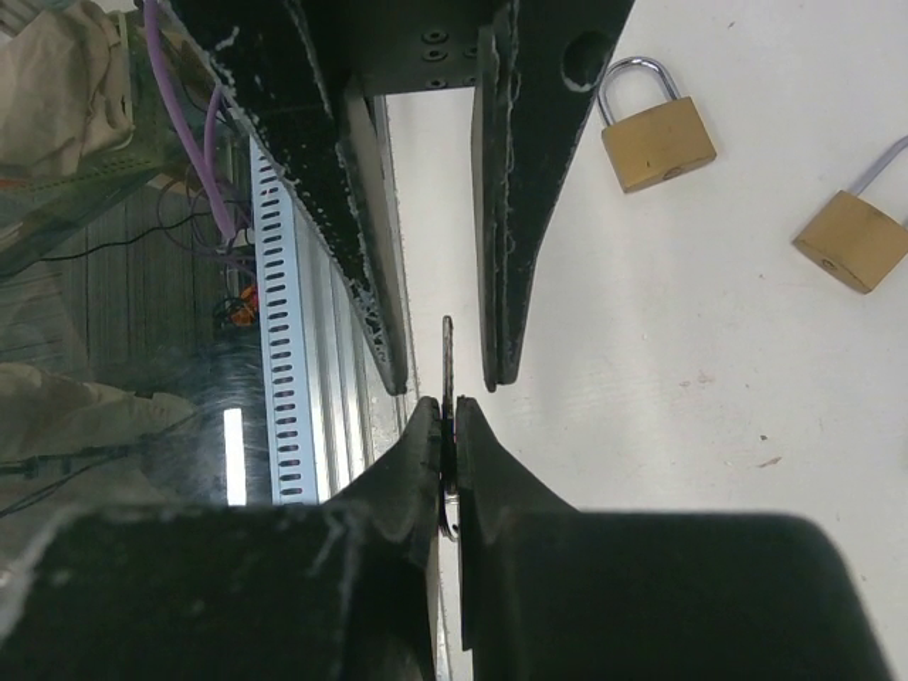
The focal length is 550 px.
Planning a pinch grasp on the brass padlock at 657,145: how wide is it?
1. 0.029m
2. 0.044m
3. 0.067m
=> 3
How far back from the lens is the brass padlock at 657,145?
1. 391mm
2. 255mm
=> 1
